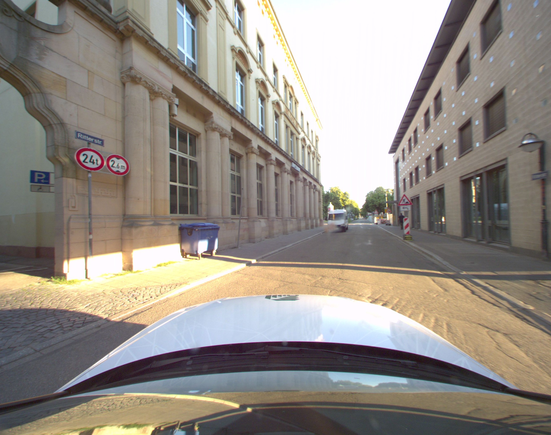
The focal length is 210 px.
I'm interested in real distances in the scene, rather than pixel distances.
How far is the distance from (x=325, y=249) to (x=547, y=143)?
7712 millimetres

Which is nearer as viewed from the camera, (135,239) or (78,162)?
(78,162)

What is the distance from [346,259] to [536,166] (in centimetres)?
617

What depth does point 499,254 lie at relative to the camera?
7.04 m

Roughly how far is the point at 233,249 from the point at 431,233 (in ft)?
50.7

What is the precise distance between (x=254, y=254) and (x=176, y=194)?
4063 mm

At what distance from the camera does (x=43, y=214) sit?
315 inches

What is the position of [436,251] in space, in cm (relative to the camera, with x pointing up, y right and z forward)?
(-142, 636, 836)

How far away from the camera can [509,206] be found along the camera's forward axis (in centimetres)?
746

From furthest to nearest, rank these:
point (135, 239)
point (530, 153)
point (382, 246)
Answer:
point (382, 246)
point (530, 153)
point (135, 239)

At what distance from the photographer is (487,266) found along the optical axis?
591cm

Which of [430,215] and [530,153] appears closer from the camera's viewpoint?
[530,153]

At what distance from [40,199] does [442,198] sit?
2165cm

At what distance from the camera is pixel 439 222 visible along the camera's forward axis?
1507 cm

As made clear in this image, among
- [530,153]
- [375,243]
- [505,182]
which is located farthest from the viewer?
[375,243]

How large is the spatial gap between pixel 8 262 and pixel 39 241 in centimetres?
114

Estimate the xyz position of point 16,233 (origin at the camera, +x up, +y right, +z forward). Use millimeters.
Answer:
(-727, -11247, 8821)

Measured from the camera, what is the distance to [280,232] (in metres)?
17.9

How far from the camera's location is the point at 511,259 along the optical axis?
6.31 m

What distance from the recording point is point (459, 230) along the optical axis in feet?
37.3

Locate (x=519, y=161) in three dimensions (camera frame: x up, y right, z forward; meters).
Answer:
(1.82, 8.07, 6.92)

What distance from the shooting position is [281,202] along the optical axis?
61.4ft

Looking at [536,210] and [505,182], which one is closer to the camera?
[536,210]
